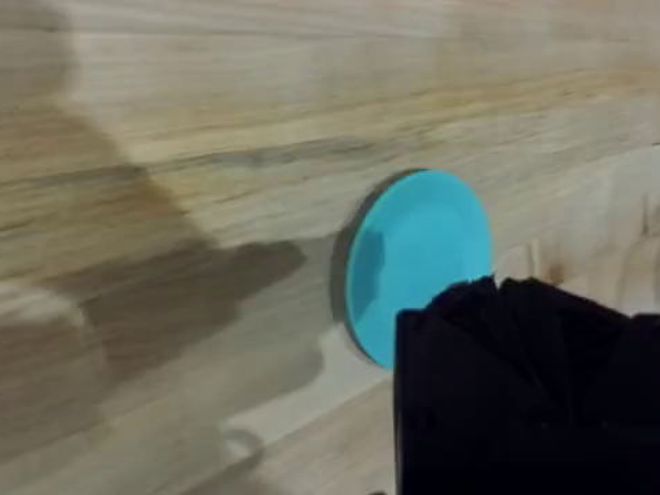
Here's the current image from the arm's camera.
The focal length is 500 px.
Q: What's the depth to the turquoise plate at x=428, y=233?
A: 28.5 centimeters
